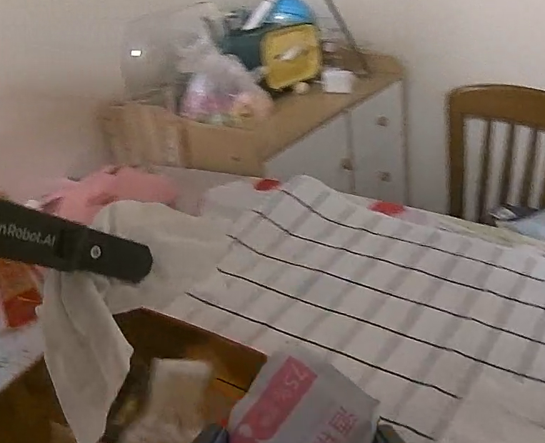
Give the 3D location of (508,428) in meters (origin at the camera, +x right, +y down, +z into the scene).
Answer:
(0.178, 0.151, 0.348)

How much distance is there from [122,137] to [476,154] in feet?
2.602

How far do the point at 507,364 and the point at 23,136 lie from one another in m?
0.811

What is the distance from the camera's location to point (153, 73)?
2.913 feet

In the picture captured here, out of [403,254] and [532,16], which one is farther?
[532,16]

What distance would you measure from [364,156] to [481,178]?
0.307 metres

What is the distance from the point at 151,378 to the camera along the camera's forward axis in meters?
0.367

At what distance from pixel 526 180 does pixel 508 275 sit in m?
0.707

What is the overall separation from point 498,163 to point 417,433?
96.5 cm

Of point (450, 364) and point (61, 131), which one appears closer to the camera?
point (450, 364)

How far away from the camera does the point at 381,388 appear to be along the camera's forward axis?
15.98 inches

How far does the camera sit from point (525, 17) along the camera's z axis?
3.330 feet

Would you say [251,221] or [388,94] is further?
[388,94]

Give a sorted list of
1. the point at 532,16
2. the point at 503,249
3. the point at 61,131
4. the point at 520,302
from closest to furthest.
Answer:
the point at 520,302 < the point at 503,249 < the point at 61,131 < the point at 532,16

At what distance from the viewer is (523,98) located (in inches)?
40.19

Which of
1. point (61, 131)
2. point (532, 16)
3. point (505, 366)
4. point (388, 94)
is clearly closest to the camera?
point (505, 366)

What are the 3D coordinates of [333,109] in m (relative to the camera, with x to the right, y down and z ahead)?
(0.114, -0.215, 0.994)

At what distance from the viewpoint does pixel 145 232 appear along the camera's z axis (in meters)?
0.262

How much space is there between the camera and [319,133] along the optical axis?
3.104ft

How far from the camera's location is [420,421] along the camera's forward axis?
1.211 feet

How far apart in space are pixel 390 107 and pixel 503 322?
829 millimetres

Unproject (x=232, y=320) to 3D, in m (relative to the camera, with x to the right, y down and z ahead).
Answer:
(-0.039, 0.095, 0.509)

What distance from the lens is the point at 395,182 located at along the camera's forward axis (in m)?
1.291
